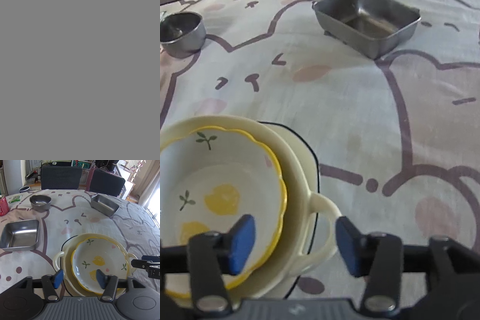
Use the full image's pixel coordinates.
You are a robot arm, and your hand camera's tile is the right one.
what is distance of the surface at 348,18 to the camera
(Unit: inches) 16.8in
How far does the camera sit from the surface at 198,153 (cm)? 25.9cm
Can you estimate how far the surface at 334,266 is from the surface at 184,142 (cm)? 18.3cm
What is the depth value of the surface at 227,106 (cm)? 35.4cm
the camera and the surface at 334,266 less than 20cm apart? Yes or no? no
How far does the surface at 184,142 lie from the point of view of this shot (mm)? 252mm
